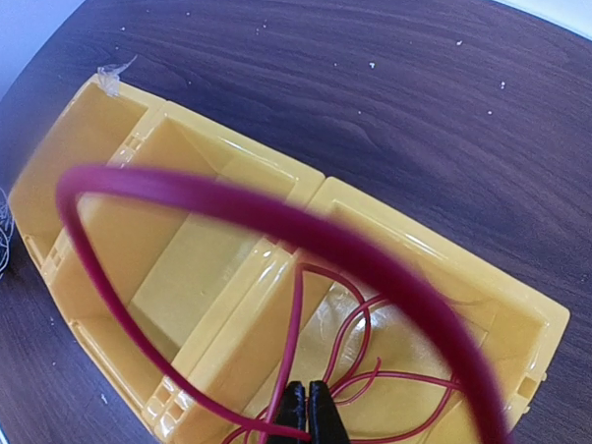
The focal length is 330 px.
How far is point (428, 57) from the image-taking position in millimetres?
248

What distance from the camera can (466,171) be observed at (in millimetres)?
206

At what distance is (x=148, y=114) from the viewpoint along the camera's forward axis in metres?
0.190

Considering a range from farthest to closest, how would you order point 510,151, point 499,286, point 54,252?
point 510,151 → point 54,252 → point 499,286

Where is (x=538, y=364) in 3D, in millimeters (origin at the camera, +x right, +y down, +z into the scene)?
(90, 54, 93)

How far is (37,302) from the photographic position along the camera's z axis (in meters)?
0.268

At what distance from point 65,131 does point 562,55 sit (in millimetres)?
451

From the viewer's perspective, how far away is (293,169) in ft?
0.488

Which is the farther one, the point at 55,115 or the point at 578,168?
the point at 55,115

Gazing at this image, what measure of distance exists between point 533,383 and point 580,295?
0.382 feet

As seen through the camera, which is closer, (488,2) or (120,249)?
(120,249)

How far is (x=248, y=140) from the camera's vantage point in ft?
0.529

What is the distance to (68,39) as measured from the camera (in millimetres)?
494

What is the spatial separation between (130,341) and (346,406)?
0.158m

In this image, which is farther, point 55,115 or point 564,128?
point 55,115

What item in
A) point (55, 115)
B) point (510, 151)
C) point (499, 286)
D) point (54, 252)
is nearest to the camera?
point (499, 286)

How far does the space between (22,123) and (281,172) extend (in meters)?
0.556

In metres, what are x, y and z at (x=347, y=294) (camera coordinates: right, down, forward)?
(0.031, 0.043, 0.196)

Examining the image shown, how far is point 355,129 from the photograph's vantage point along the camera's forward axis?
24.0 cm

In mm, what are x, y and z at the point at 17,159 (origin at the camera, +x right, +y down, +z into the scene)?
(-426, -94, 380)

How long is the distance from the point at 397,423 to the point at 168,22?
50.4cm

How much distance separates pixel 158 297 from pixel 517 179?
271 millimetres

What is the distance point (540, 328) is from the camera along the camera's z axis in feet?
0.325
